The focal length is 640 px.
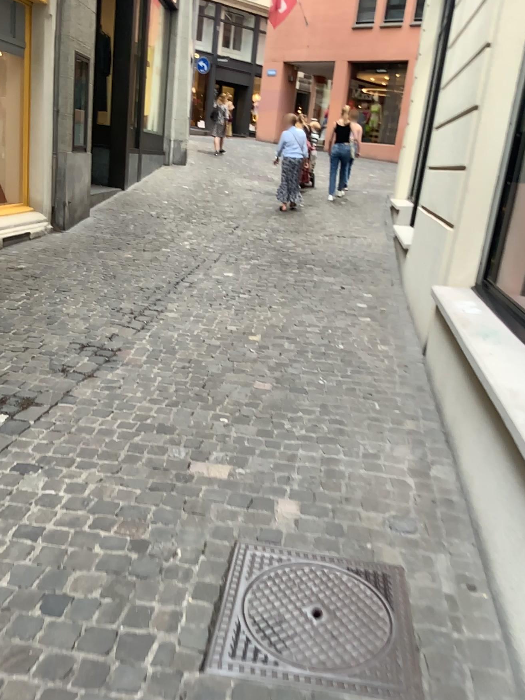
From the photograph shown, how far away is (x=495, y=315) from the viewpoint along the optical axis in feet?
11.6

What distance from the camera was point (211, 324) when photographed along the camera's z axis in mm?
4722

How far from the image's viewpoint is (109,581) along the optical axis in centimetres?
201

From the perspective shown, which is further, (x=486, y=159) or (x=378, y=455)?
(x=486, y=159)

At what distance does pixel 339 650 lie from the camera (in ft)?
6.00

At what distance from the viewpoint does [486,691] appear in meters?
1.75

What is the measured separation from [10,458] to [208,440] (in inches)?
34.1

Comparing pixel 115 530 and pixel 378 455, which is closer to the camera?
pixel 115 530

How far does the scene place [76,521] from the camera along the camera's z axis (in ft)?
7.53

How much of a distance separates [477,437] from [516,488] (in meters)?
0.41

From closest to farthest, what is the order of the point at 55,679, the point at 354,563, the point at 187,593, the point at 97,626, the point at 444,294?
the point at 55,679
the point at 97,626
the point at 187,593
the point at 354,563
the point at 444,294

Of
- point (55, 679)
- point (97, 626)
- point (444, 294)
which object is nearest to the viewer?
point (55, 679)

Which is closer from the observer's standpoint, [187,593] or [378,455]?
[187,593]

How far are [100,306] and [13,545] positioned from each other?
299cm

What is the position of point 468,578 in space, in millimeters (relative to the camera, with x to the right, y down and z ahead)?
(706, 783, 2200)

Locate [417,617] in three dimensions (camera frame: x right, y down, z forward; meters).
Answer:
(0.48, 0.84, 2.01)

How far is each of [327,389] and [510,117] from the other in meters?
2.05

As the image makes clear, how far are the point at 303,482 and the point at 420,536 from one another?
1.75ft

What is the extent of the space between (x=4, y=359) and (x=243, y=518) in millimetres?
2067

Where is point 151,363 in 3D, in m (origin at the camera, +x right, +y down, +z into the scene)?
(-0.68, 0.08, 3.90)

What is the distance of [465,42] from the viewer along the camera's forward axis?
4.34 meters

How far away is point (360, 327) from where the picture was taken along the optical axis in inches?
194

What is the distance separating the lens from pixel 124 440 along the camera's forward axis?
115 inches
